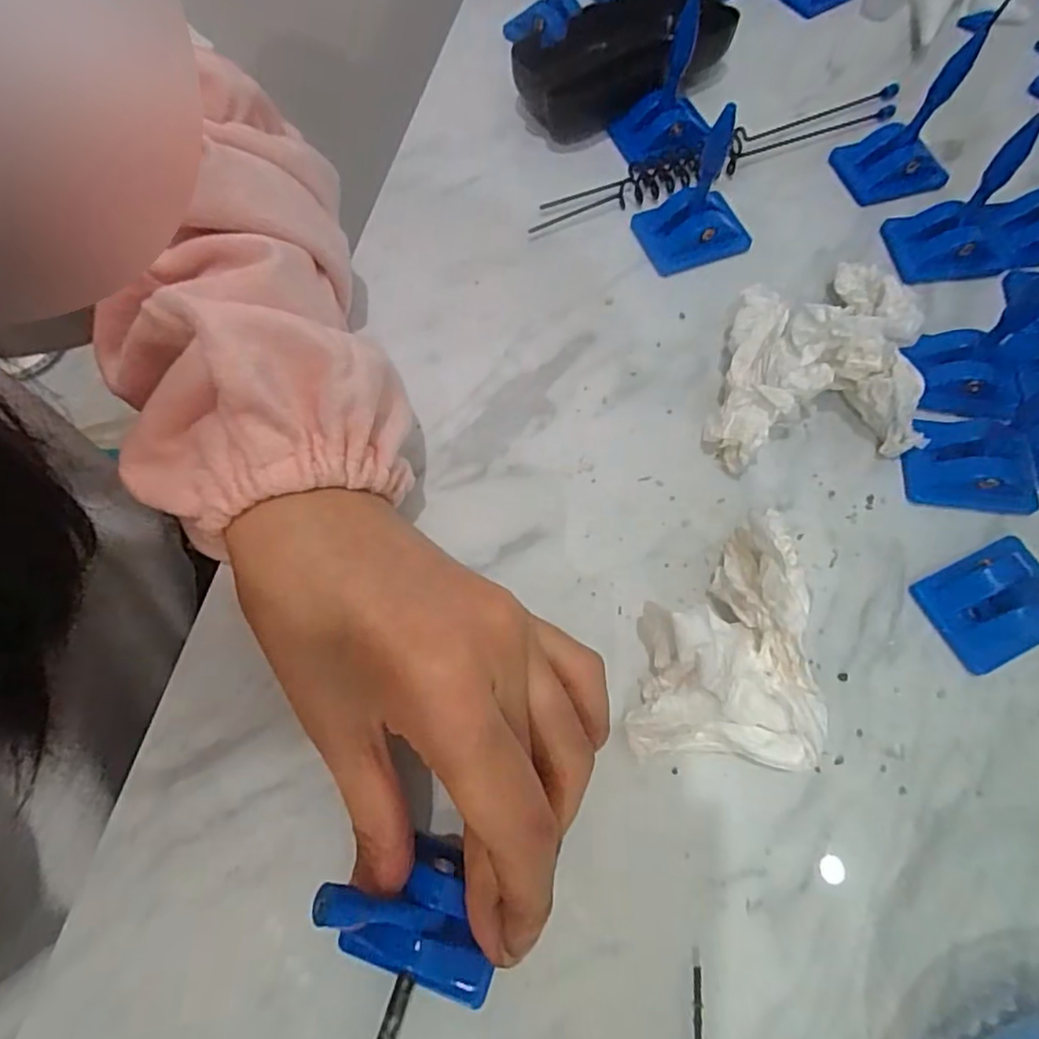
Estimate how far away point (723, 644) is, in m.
0.17
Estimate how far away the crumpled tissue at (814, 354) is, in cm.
23.2
